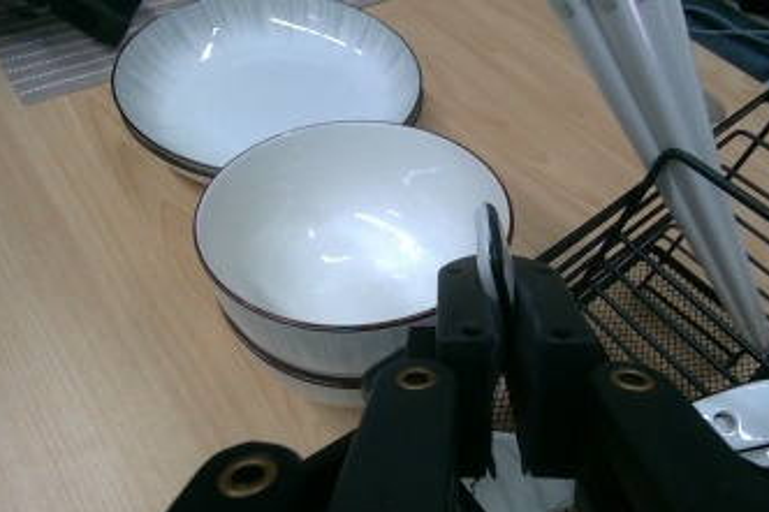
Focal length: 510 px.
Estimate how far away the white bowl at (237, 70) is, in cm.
31.5
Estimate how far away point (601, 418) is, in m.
0.068
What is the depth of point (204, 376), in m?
0.233
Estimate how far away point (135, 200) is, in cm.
28.5
